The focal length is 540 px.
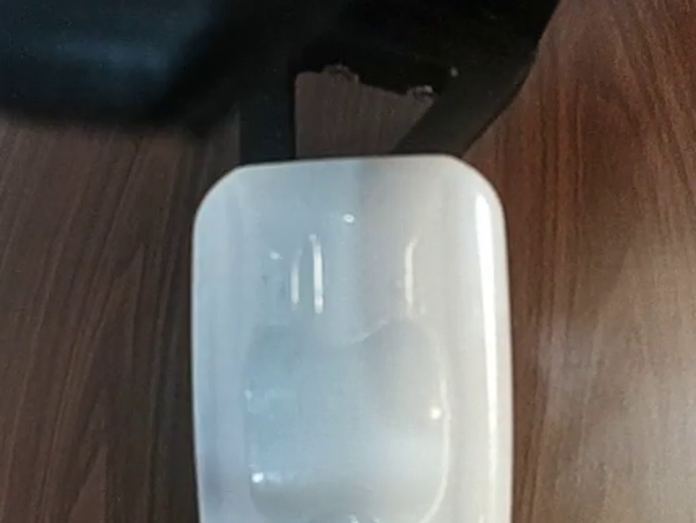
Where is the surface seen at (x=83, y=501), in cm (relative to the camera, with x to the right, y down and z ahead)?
(-10.5, 9.1, 18.2)

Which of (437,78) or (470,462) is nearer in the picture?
(470,462)

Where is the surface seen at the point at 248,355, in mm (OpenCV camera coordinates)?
(-14, 13, 75)

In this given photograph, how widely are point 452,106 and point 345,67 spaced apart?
0.028 metres

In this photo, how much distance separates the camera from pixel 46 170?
0.264 metres

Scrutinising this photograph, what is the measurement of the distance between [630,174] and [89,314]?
0.219 m

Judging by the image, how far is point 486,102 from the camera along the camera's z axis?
106 millimetres

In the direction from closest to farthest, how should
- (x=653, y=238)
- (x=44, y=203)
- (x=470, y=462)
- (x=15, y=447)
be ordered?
(x=470, y=462), (x=653, y=238), (x=15, y=447), (x=44, y=203)

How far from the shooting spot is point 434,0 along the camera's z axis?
11.0 cm

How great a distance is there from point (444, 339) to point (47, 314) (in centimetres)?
21.3

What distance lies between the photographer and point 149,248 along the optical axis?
0.218 m

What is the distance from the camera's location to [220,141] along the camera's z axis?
0.755 feet

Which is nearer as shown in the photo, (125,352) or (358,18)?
(358,18)

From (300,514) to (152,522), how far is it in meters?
0.134

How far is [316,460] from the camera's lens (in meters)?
0.069

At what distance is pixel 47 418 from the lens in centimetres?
20.1

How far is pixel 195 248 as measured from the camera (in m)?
0.084

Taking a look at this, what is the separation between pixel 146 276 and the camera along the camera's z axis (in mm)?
213

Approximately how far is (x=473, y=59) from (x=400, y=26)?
1.7 cm

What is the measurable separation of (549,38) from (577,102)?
0.037 m

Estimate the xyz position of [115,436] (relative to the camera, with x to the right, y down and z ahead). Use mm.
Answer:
(-90, 65, 188)

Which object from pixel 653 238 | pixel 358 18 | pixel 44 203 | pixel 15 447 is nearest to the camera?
pixel 358 18

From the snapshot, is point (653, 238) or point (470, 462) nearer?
point (470, 462)
